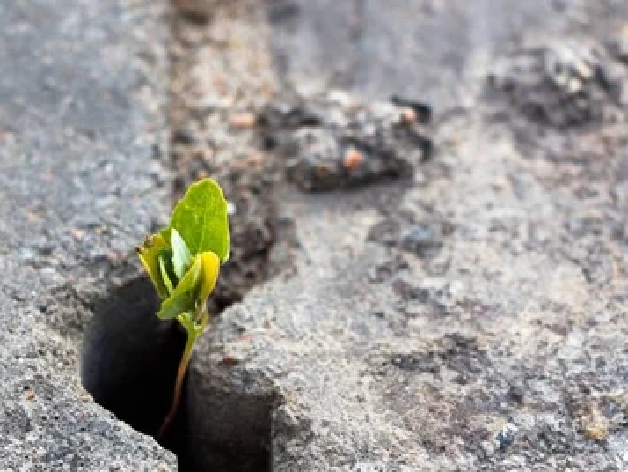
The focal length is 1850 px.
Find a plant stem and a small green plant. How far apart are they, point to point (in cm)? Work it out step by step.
Plant stem: at (182, 372), depth ≈ 25.6 cm
Small green plant: at (189, 266), depth ≈ 24.7 cm
Gap in the image plane ≈ 1.4 cm
Depth gap = 25.6 - 24.7 = 0.9 cm
Distance = √(gap in the image plane² + depth gap²) = √(1.4² + 0.9²) = 1.7 cm
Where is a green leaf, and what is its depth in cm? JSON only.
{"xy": [203, 219], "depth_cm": 24.6}
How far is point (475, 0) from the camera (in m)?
0.32
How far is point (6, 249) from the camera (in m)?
0.26
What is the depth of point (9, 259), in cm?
26.3
